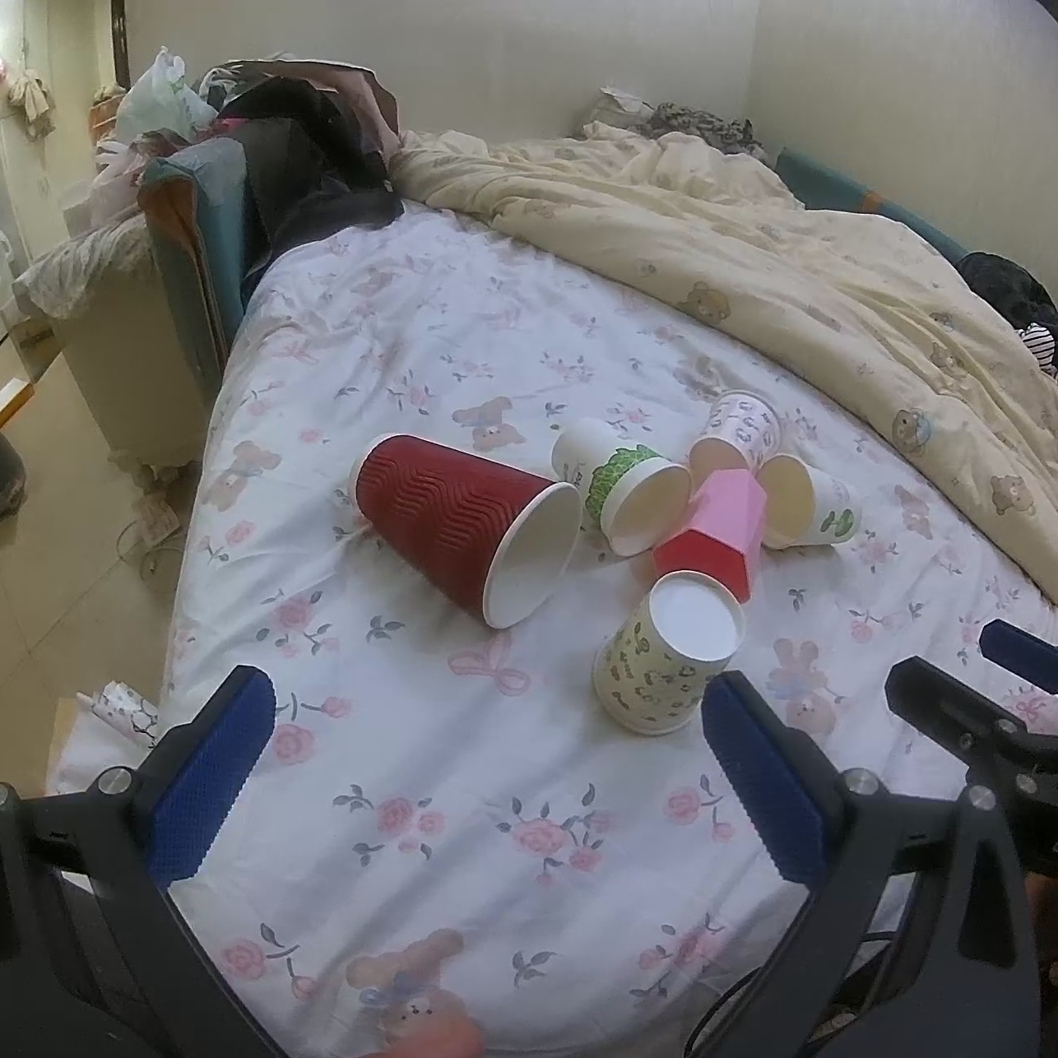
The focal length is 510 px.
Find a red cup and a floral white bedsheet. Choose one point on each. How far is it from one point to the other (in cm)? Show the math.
Red cup: at (490, 532), depth ≈ 24.5 cm
Floral white bedsheet: at (444, 833), depth ≈ 20.7 cm
Offset in the image plane ≈ 14.3 cm
Depth offset = 24.5 - 20.7 = 3.8 cm
Total distance = sqrt(offset in the image plane^2 + depth offset^2) = sqrt(14.3^2 + 3.8^2) = 14.8 cm
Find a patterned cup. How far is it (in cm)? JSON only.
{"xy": [655, 670], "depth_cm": 22.7}
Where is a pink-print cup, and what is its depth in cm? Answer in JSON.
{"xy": [741, 436], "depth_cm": 34.9}
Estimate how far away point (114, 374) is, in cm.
67.1
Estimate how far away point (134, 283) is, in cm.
54.0
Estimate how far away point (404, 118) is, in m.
1.06
